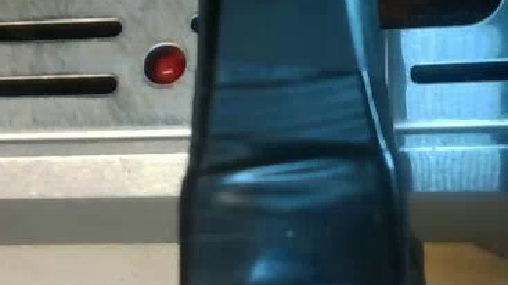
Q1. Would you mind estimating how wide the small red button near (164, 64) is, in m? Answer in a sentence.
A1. The estimated width of the small red button near (164, 64) is 0.011 m.

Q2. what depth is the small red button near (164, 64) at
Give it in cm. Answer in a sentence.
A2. Seen from the camera, the small red button near (164, 64) lies at a depth of 21.2 cm.

